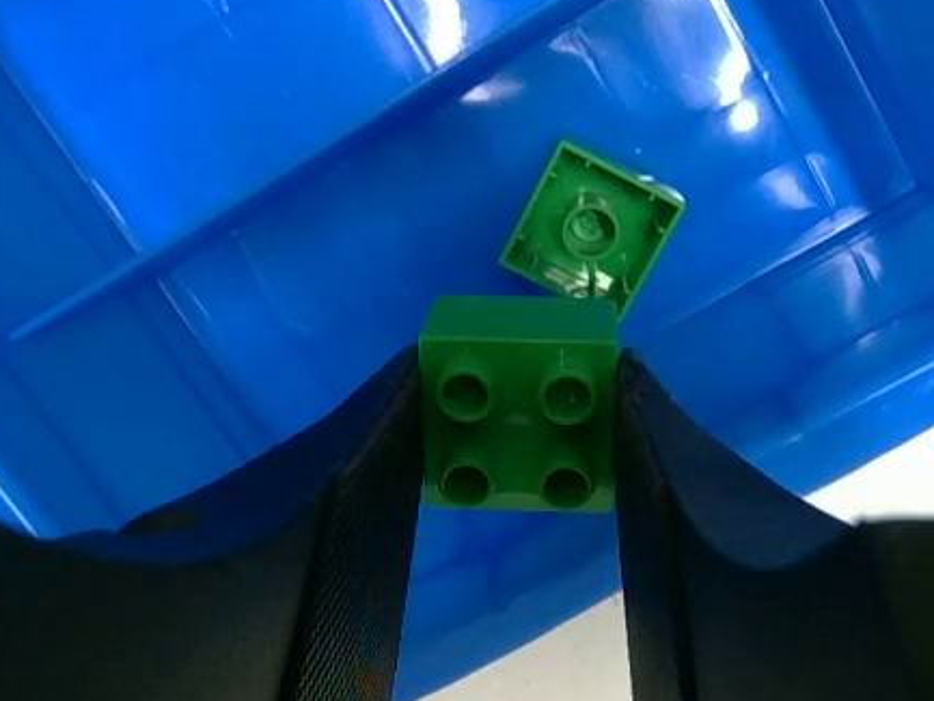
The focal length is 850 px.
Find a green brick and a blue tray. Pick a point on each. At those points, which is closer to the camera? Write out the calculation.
Green brick: pixel (520, 369), depth ≈ 13.0 cm
Blue tray: pixel (242, 33), depth ≈ 20.2 cm
Depths: 13.0 < 20.2
Closer to the camera: green brick
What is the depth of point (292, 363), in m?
0.220
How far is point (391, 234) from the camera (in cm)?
21.2
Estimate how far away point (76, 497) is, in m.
0.153
